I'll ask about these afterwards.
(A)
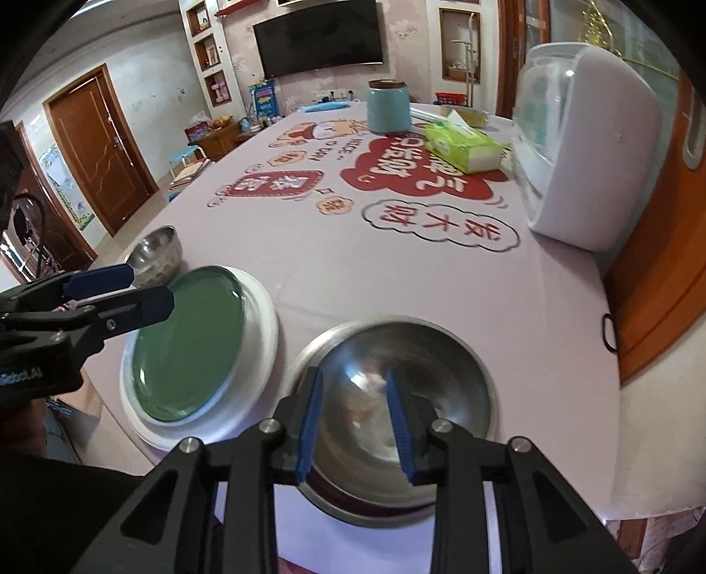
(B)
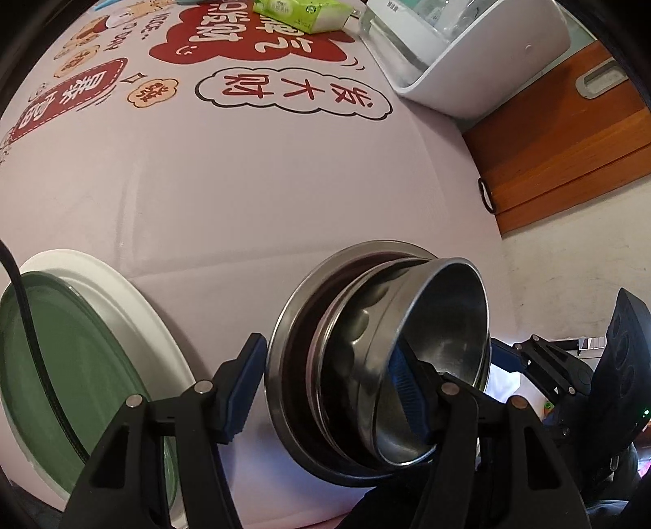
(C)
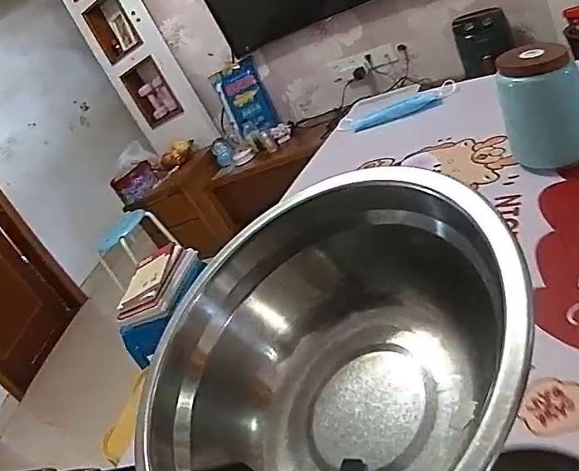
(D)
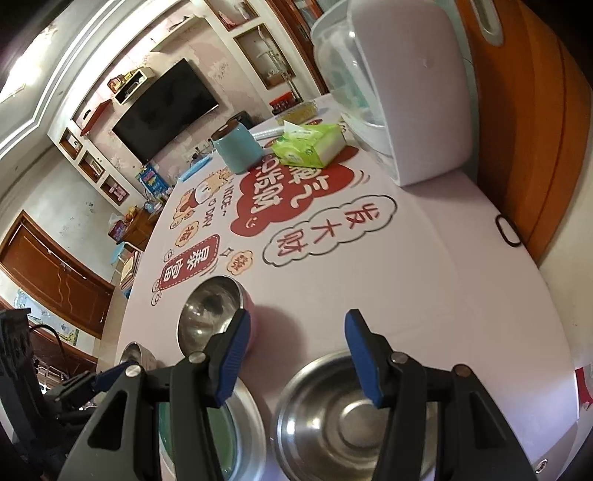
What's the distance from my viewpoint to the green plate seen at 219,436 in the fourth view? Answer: about 0.182 m
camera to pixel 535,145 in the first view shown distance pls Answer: about 0.242 m
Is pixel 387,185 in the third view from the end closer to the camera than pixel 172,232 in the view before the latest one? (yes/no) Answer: yes
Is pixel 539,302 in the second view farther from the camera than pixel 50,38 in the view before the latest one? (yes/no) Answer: no
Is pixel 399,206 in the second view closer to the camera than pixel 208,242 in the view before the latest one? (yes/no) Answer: yes
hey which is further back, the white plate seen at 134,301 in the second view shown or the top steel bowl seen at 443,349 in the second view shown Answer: the top steel bowl
